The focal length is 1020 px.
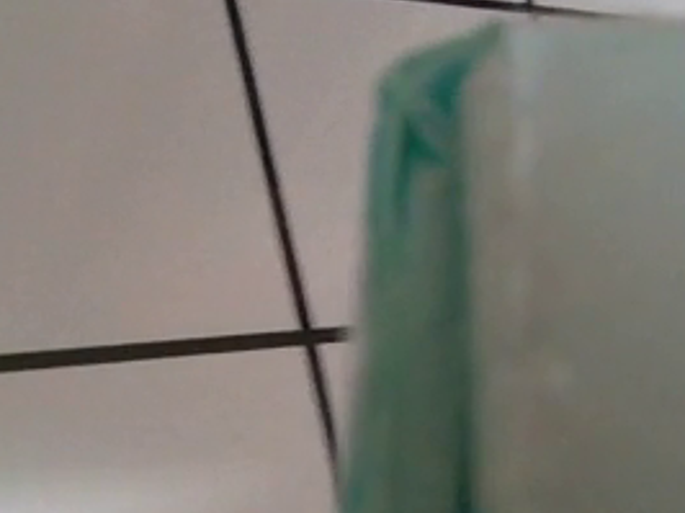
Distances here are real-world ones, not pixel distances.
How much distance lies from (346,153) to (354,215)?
1.7 cm

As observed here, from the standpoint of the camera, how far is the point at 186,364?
0.744 ft

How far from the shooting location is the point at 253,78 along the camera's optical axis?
0.267 m

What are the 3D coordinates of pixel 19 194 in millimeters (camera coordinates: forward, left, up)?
(228, 68, 12)

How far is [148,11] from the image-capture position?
0.858 ft

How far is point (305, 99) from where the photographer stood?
0.271m

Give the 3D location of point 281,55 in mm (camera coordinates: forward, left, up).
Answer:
(274, 15, 51)

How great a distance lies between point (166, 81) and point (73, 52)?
0.070 ft

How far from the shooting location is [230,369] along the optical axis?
0.230 metres

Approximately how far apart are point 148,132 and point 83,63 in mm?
21

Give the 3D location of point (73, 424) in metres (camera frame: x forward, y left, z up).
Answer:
(0.211, 0.054, -0.035)

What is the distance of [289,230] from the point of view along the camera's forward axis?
0.252 metres

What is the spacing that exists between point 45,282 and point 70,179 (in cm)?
2.6

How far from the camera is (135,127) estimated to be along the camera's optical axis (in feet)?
0.808

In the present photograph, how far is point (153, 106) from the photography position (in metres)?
0.251

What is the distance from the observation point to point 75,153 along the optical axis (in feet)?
0.779

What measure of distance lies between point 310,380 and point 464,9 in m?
0.132
